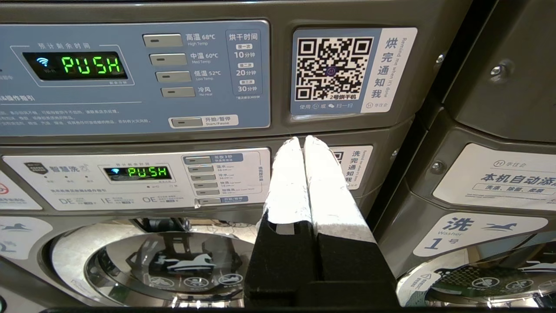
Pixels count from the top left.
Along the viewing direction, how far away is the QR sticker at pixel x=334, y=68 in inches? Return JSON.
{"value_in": 9.5}
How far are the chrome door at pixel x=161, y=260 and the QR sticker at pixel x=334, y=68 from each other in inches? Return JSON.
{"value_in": 19.1}
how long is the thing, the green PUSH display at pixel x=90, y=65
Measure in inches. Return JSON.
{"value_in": 2.7}
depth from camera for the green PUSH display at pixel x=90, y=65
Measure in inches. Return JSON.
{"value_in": 8.5}
